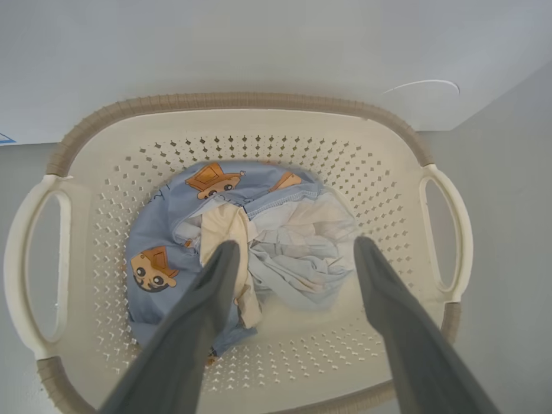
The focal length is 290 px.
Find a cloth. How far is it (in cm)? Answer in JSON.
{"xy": [301, 231], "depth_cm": 32.6}
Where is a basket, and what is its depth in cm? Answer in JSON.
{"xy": [309, 367], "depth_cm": 24.8}
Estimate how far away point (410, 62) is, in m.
0.243
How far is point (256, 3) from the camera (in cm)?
16.5
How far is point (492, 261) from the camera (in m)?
0.391
